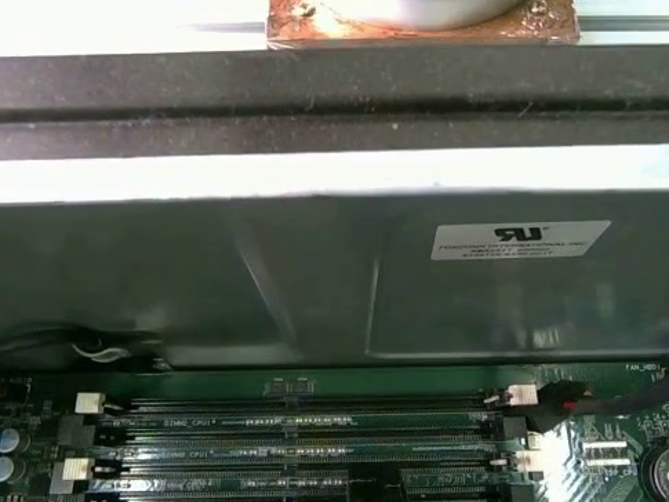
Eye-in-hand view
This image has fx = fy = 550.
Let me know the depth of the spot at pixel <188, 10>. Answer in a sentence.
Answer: The z-distance from the camera to the spot at pixel <188, 10> is 287 mm.
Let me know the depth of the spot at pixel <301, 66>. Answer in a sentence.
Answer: The z-distance from the camera to the spot at pixel <301, 66> is 61 mm.
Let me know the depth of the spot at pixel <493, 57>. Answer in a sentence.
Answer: The z-distance from the camera to the spot at pixel <493, 57> is 61 mm.
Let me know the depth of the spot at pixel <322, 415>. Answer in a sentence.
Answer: The z-distance from the camera to the spot at pixel <322, 415> is 191 mm.
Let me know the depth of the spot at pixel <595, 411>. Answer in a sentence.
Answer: The z-distance from the camera to the spot at pixel <595, 411> is 159 mm.
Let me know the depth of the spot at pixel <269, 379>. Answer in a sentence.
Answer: The z-distance from the camera to the spot at pixel <269, 379> is 197 mm.
